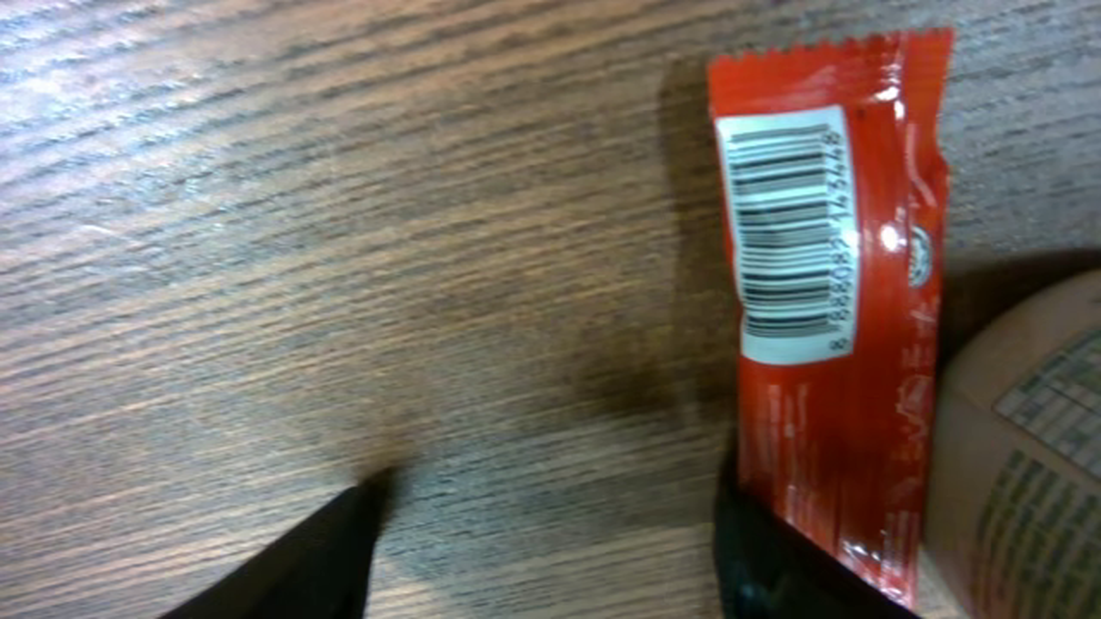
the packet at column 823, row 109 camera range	0.065 m
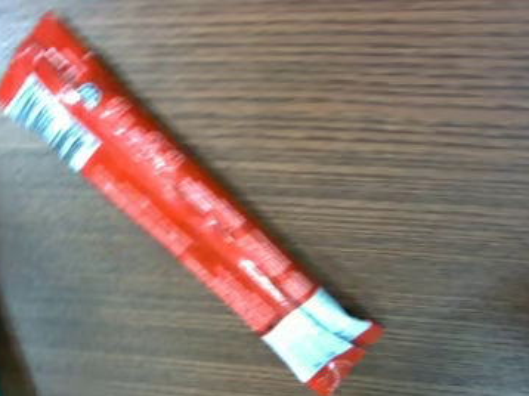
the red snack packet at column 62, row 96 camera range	0.151 m
